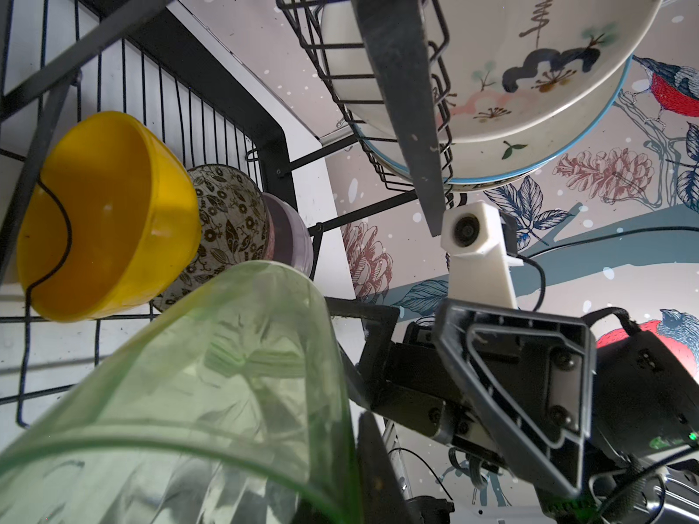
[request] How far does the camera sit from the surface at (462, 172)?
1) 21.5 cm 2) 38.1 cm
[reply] 1
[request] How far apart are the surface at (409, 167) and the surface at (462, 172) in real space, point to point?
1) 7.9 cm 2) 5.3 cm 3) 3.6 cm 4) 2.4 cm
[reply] 1
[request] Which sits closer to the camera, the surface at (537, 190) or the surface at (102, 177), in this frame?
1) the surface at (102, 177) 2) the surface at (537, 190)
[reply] 1
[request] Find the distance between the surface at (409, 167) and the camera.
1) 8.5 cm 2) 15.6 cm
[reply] 2
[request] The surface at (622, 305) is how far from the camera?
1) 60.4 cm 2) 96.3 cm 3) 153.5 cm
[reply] 1
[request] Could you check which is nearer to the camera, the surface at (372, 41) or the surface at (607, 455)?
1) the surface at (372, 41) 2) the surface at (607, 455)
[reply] 1
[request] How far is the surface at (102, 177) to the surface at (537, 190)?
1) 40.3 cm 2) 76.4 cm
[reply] 2
